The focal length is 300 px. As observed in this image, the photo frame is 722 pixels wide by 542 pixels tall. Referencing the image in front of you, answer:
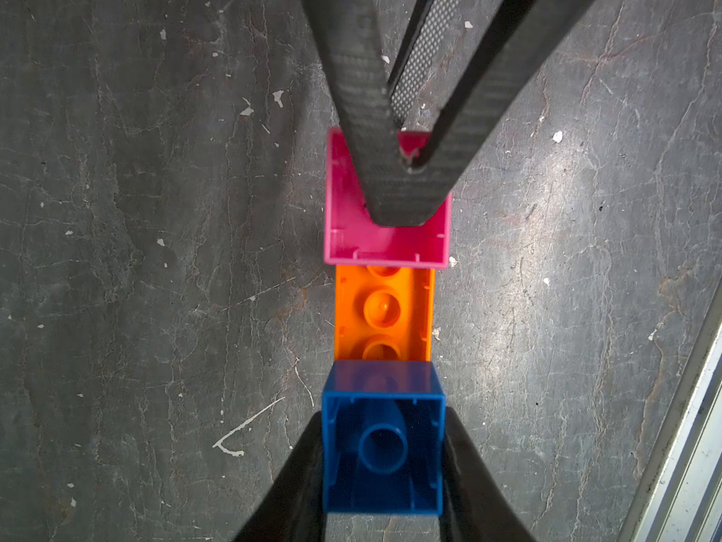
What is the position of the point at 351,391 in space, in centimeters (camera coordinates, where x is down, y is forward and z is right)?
(3.0, 8.2, -0.2)

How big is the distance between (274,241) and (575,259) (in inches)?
8.84

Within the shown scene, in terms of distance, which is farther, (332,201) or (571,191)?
(571,191)

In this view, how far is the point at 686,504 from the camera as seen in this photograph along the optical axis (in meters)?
0.229

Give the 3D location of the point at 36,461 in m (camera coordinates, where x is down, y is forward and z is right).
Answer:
(0.142, 0.269, -0.258)

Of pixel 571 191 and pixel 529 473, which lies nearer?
pixel 571 191

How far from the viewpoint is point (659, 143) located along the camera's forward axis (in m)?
0.200

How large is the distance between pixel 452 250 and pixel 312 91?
14.7cm

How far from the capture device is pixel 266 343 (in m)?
0.241

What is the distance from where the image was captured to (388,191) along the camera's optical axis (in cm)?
6.9

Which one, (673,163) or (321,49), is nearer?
(321,49)

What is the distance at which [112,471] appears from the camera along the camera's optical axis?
0.264 meters

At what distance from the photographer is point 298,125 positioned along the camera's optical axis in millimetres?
220

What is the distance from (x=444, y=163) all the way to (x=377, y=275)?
1.61 inches

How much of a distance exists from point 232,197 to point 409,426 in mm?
200

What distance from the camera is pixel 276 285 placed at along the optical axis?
235 mm

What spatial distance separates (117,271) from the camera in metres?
0.244

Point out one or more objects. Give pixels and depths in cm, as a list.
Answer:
- pink brick (386,239): 8.6 cm
